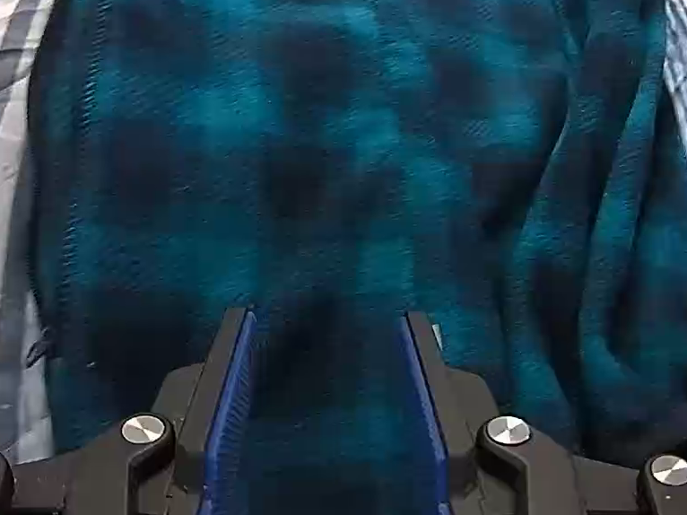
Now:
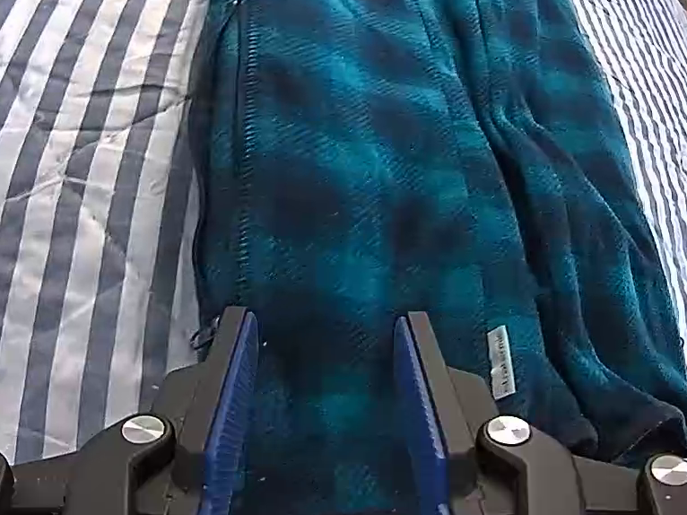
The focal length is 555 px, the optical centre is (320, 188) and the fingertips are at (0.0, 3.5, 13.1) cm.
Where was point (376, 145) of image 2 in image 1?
[259, 88]
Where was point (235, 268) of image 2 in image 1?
[60, 267]
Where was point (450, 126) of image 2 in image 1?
[379, 52]
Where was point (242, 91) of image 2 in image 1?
[88, 41]
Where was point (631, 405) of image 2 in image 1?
[652, 412]
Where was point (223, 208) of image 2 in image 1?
[57, 189]
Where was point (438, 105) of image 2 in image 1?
[364, 26]
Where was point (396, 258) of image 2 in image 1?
[282, 235]
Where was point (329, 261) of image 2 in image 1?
[178, 248]
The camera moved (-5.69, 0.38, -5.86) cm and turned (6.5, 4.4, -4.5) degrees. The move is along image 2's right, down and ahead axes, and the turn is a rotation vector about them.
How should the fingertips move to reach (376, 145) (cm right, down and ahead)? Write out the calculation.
Match in image 1: (259, 88)
Lens distortion: small
Corrected for the turn = (259, 88) rotated by (-6.5, -4.4, 4.5) degrees = (222, 145)
Disparity in x = 222 - 376 = -154 px
Pixels from centre = 222 - 320 = -98 px
Depth = (focal length · move right - pixels from centre · move ahead) / disparity = (555 · (-5.69) - (-98) · (-5.86)) / (-154) = (-3157.95 - 574.28) / (-154) = -3732.23 / (-154) = 24.2 cm
Right of the camera = (x - centre x) · depth / focal length = (376 - 320) · 24.2 / 555 = 2.4 cm
Down from the camera = (y - centre y) · depth / focal length = (145 - 188) · 24.2 / 555 = -1.9 cm
From the fingertips = (right, down, depth) - fingertips = (2.4, -1.9, 24.2) - (0.0, 3.5, 13.1) = (2.4, -5.4, 11.1) cm
Is that point where the fingertips would close? no
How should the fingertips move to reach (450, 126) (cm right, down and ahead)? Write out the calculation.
Match in image 1: (379, 52)
Lens distortion: small
Corrected for the turn = (379, 52) rotated by (-6.5, -4.4, 4.5) degrees = (343, 121)
Disparity in x = 343 - 450 = -107 px
Pixels from centre = 343 - 320 = 23 px
Depth = (focal length · move right - pixels from centre · move ahead) / disparity = (555 · (-5.69) - 23 · (-5.86)) / (-107) = (-3157.95 - (-134.78)) / (-107) = -3023.17 / (-107) = 28.3 cm
Right of the camera ≈ 6.8 cm
Down from the camera ≈ -3.2 cm
From the fingertips = (right, down, depth) - fingertips = (6.8, -3.2, 28.3) - (0.0, 3.5, 13.1) = (6.8, -6.7, 15.2) cm
Is that point where the fingertips would close? no
